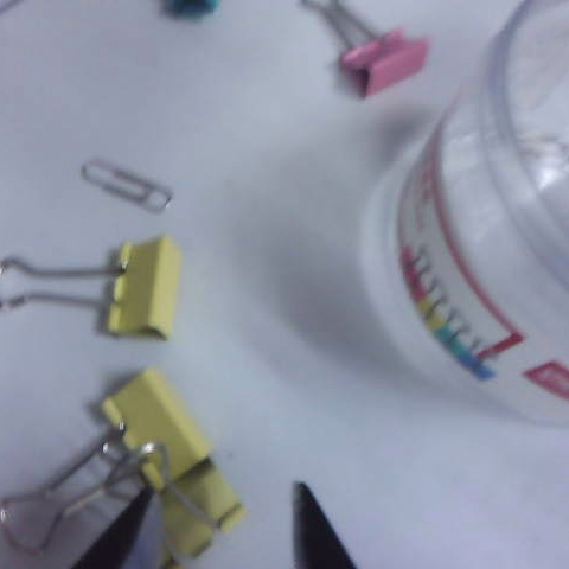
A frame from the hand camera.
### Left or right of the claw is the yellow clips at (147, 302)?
left

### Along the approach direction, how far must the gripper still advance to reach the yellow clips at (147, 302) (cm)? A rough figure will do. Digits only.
5

